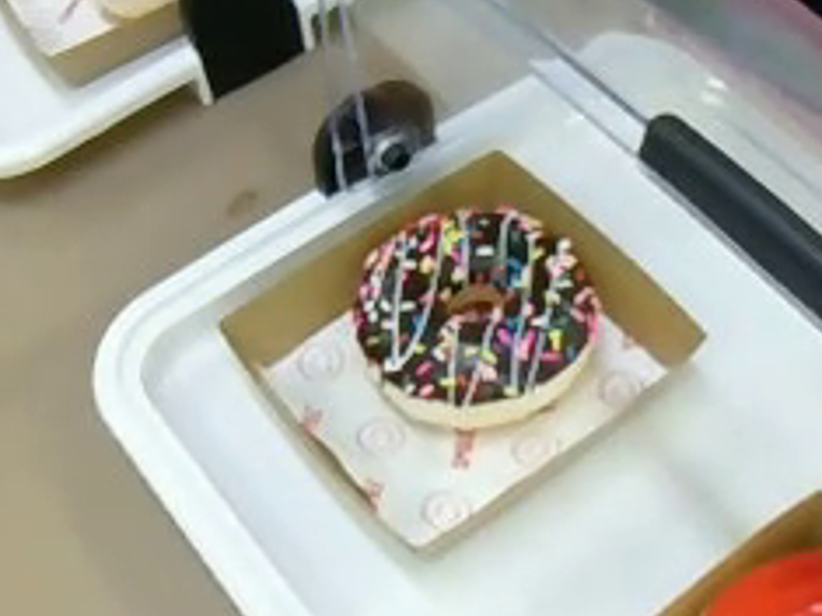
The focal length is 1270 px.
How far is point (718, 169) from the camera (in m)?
0.295
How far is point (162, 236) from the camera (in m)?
0.546
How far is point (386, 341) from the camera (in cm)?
46.7
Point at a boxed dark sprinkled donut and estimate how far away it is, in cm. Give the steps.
Pixel: (431, 460)
Opposite edges: (323, 450), (596, 231)
Size in the image = sqrt((596 - 323)^2 + (450 - 231)^2) = 350 px
Actual size ≈ 13.8 cm
Depth = focal length * actual size / size in the image = 1270 * 13.8 / 350 = 50.1 cm
